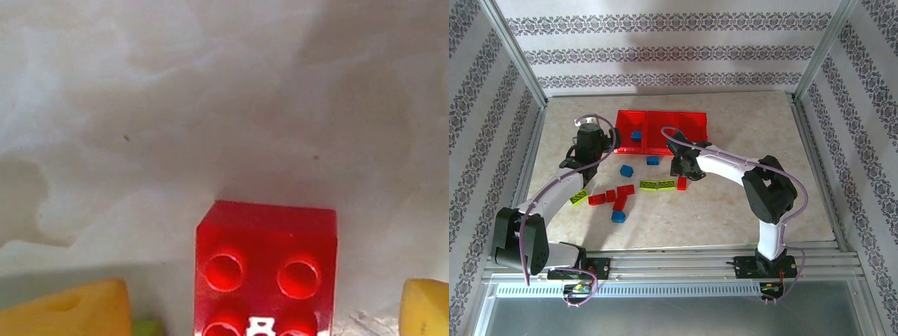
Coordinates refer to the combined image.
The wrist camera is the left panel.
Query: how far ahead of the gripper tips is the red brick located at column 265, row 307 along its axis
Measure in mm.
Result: In the gripper's forward direction, the gap from the tips to the red brick located at column 265, row 307 measures 12 mm.
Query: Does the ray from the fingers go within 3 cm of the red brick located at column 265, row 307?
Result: yes
